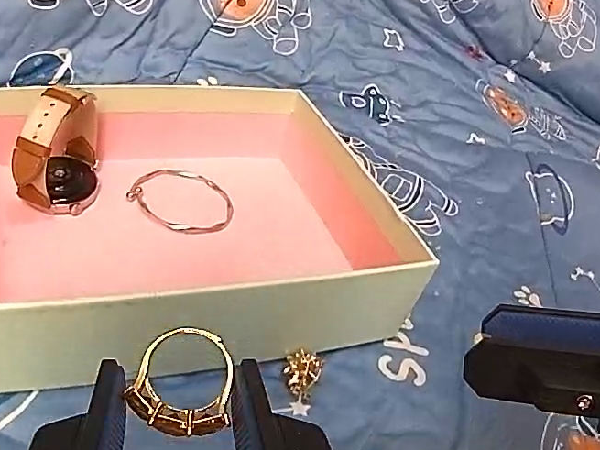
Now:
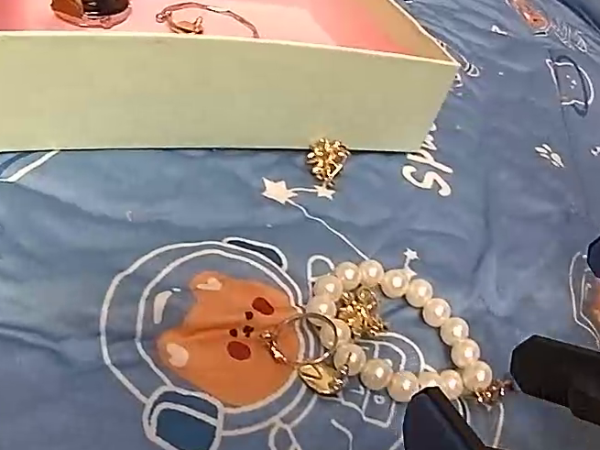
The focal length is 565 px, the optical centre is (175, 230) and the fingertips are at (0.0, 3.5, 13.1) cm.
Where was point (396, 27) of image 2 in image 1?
[372, 206]
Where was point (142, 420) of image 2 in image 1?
out of view
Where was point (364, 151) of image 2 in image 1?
[340, 349]
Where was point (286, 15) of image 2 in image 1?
[260, 168]
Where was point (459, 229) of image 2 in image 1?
[432, 422]
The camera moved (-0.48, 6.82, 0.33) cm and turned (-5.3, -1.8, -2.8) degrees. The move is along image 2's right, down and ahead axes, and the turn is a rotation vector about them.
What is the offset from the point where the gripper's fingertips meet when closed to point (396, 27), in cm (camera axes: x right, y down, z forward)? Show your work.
Same point in image 1: (372, 206)
Lens distortion: too large to triangulate
Depth by eye ≈ 24.7 cm
Right of the camera ≈ 10.8 cm
Down from the camera ≈ -9.9 cm
Offset = (right, down, depth) − fingertips = (10.8, -9.9, 24.7) − (0.0, 3.5, 13.1) = (10.8, -13.4, 11.6) cm
Between the fingers? no
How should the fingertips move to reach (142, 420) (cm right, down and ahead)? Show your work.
Same point in image 1: out of view, so can't triangulate
Depth by eye ≈ 13.6 cm
Right of the camera ≈ -0.8 cm
Down from the camera ≈ 4.8 cm
Offset = (right, down, depth) − fingertips = (-0.8, 4.8, 13.6) − (0.0, 3.5, 13.1) = (-0.8, 1.3, 0.5) cm
Between the fingers? maybe
